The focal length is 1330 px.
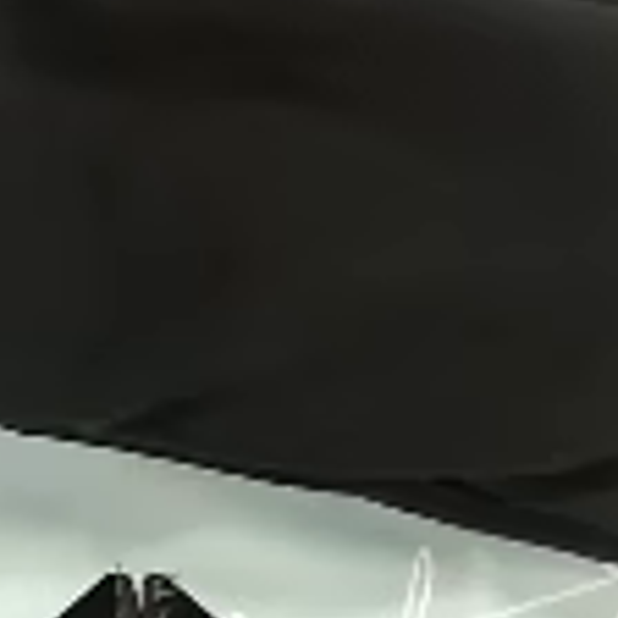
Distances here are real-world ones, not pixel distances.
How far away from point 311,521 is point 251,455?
30 millimetres

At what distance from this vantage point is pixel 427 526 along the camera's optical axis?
38.5cm

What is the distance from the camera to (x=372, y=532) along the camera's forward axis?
1.227 ft

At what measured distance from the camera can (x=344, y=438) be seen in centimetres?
35.8

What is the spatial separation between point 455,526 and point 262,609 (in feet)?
0.224

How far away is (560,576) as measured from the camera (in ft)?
1.355

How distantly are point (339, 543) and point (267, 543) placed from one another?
0.92 inches

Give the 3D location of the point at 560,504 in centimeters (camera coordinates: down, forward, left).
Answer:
(5.8, 39.8, -7.4)

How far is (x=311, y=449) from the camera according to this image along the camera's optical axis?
0.354m

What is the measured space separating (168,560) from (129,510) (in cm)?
1.8

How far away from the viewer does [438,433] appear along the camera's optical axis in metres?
0.370

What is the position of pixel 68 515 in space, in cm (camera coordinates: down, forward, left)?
(5.1, 32.3, 5.9)

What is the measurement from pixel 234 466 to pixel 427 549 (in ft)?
0.234

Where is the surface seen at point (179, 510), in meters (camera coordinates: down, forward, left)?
(0.052, 0.340, 0.033)

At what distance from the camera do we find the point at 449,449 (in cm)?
37.3

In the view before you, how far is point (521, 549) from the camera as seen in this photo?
405 millimetres

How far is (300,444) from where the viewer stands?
1.157 ft
